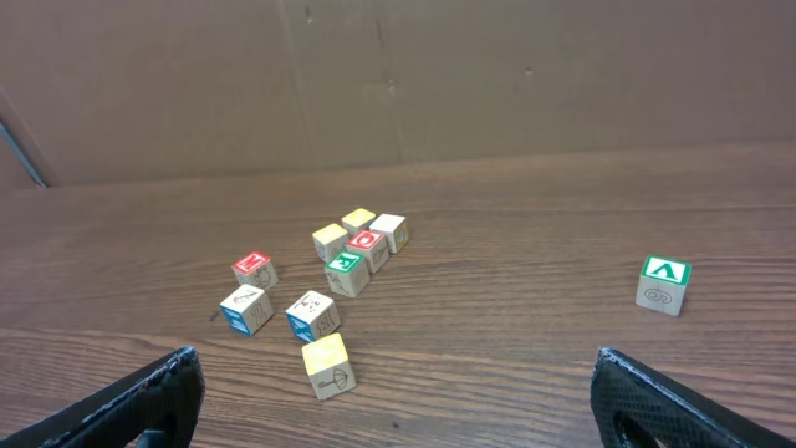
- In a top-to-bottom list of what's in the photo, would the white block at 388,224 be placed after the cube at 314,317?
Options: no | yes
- no
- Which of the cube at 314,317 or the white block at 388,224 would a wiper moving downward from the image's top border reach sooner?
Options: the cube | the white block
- the white block
